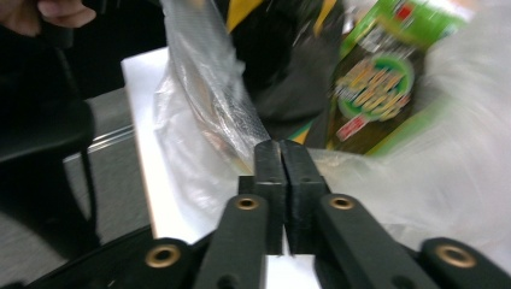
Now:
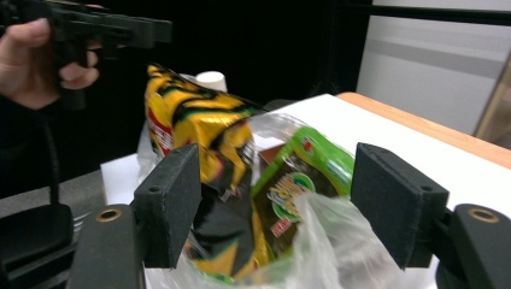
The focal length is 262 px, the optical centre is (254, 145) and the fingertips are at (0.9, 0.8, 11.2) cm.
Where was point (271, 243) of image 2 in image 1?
[337, 149]
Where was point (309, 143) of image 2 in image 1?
[406, 6]
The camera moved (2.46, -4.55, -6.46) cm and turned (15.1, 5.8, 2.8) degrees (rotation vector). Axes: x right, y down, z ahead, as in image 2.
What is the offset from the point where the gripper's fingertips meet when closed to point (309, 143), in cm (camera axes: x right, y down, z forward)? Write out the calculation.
Same point in image 1: (406, 6)
Lens distortion: small
Without the rotation = (406, 6) rotated by (-15.1, -5.8, -2.8) degrees = (356, 84)
Parallax in y = 84 - 143 = -59 px
Pixels from centre = 84 - 145 = -61 px
Depth = (focal length * move down - pixels from centre * move ahead) / parallax = (262 * (-4.55) - (-61) * (-6.46)) / (-59) = (-1192.1 - 394.06) / (-59) = -1586.16 / (-59) = 26.9 cm
Right of the camera = (x - centre x) * depth / focal length = (309 - 254) * 26.9 / 262 = 5.6 cm
Down from the camera = (y - centre y) * depth / focal length = (143 - 145) * 26.9 / 262 = -0.2 cm
From the fingertips = (right, down, depth) - fingertips = (5.6, -0.2, 26.9) - (0.9, 0.8, 11.2) = (4.7, -1.0, 15.7) cm
Is that point where the fingertips would close? no
